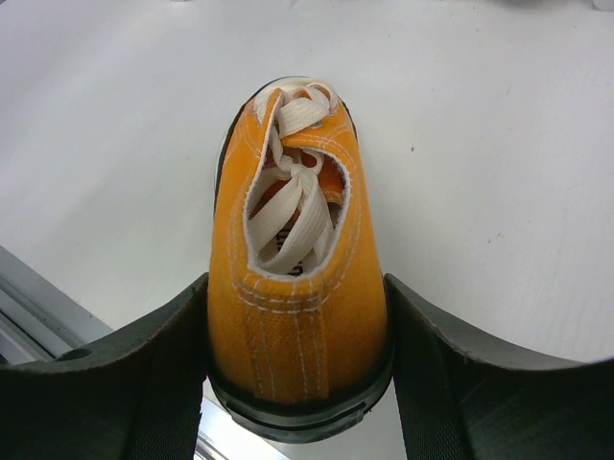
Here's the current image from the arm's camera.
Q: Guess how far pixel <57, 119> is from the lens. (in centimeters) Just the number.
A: 34.4
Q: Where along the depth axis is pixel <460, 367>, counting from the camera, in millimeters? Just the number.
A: 74
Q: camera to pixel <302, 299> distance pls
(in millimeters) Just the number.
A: 100
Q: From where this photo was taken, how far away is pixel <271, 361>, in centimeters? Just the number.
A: 10.2
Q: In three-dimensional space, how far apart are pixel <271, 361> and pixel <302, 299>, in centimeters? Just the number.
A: 2.0
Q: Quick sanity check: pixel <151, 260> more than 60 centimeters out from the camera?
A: No.
